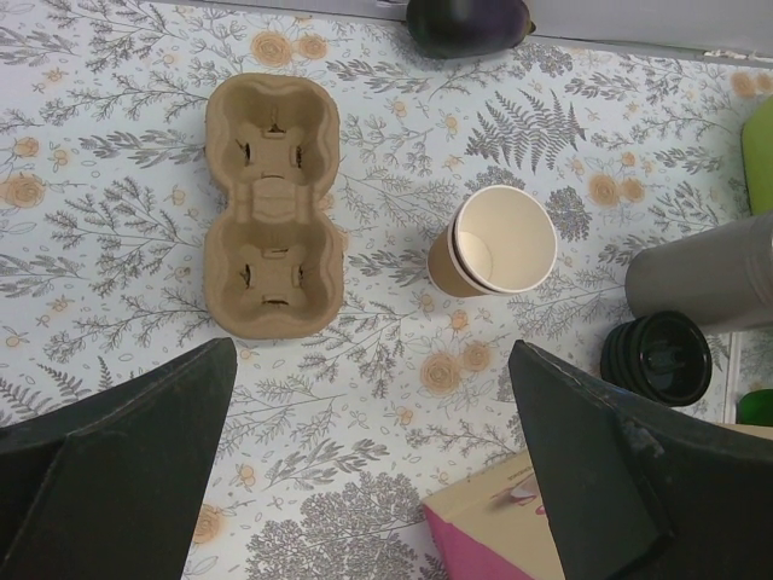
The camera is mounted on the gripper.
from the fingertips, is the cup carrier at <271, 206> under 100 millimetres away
nope
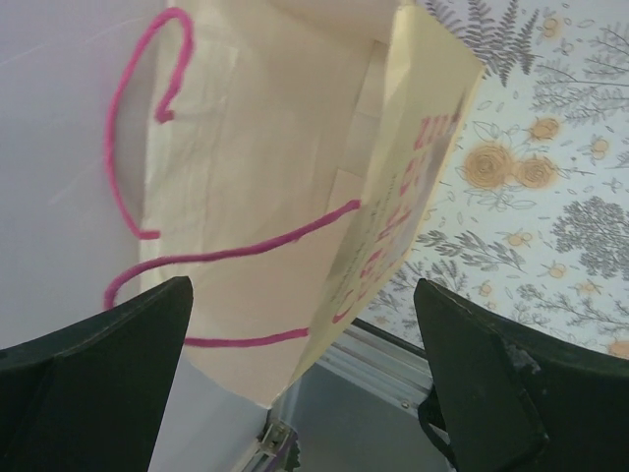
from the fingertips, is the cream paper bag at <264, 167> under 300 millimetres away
yep
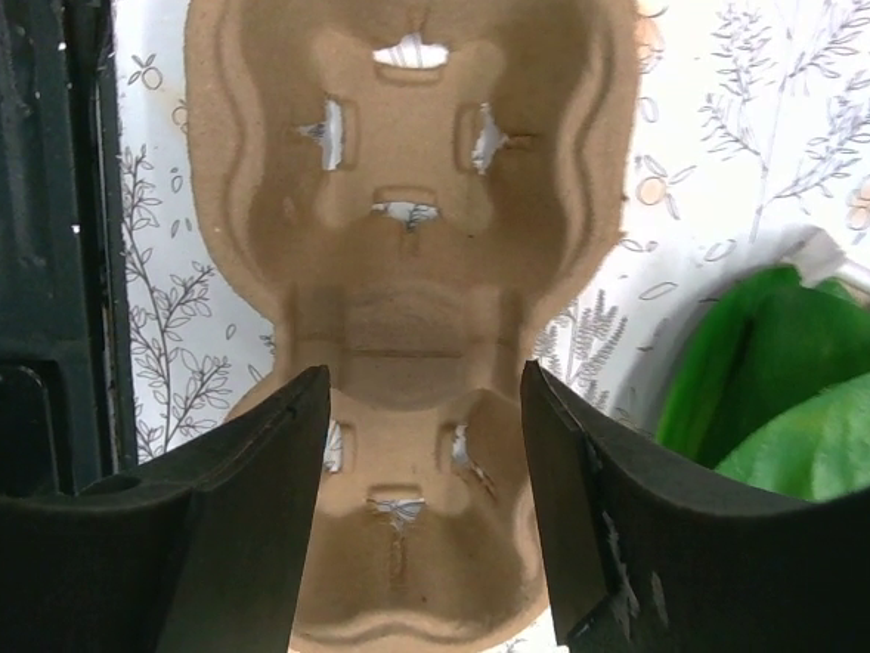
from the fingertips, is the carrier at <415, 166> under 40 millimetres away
nope
